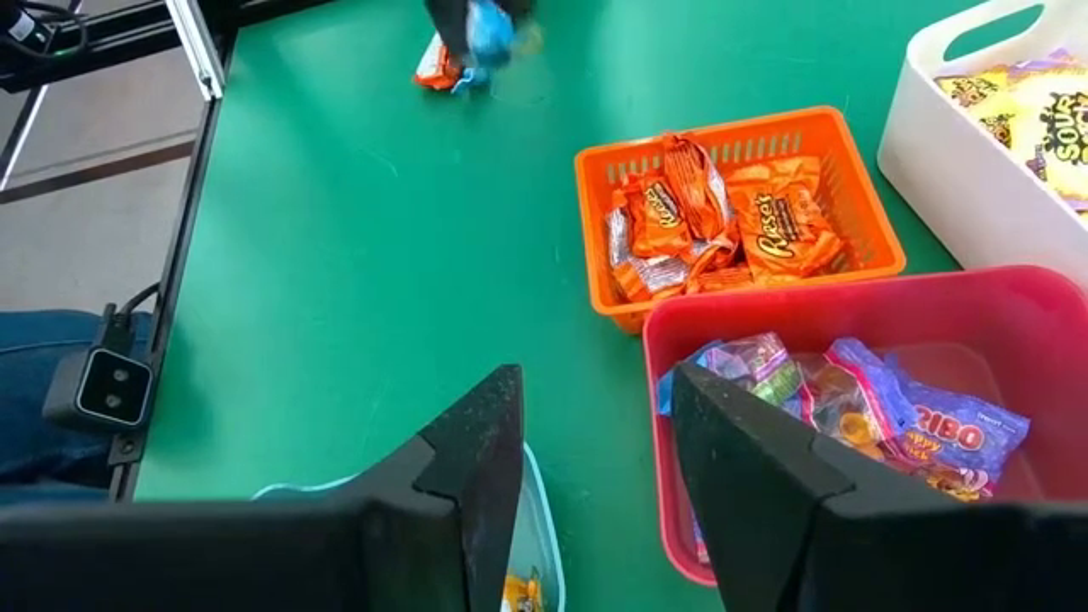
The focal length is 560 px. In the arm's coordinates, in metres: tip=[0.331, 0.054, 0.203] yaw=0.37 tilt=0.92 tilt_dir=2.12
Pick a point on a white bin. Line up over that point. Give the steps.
White bin: pixel (1003, 221)
Spot straight below the gripper: (651, 542)
Error right in the picture ≈ 0.187 m
Error up in the picture ≈ 0.134 m
Picture right, in the arm's axes = (cos(yaw), sin(yaw)) = (cos(0.37), sin(0.37)) = (0.932, 0.362)
Picture up, in the arm's axes = (-sin(yaw), cos(yaw)) = (-0.362, 0.932)
Move = error right * picture right + error up * picture up = 0.187 * (0.932, 0.362) + 0.134 * (-0.362, 0.932) = (0.126, 0.193) m
Goal = tip + move = (0.331, 0.054) + (0.126, 0.193) = (0.457, 0.247) m
Length of the move = sqrt(0.126^2 + 0.193^2) = 0.230 m
Lined up already (within 0.02 m)? 0.230 >= 0.02, so no
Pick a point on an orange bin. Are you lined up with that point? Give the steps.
Orange bin: pixel (803, 133)
Spot straight below the gripper: (651, 542)
Error right in the picture ≈ 0.111 m
Error up in the picture ≈ 0.211 m
Picture right, in the arm's axes = (cos(yaw), sin(yaw)) = (cos(0.37), sin(0.37)) = (0.932, 0.362)
Picture up, in the arm's axes = (-sin(yaw), cos(yaw)) = (-0.362, 0.932)
Move = error right * picture right + error up * picture up = 0.111 * (0.932, 0.362) + 0.211 * (-0.362, 0.932) = (0.027, 0.237) m
Goal = tip + move = (0.331, 0.054) + (0.027, 0.237) = (0.358, 0.291) m
Length of the move = sqrt(0.027^2 + 0.237^2) = 0.239 m
Lined up (within 0.02 m)? 0.239 >= 0.02, so no
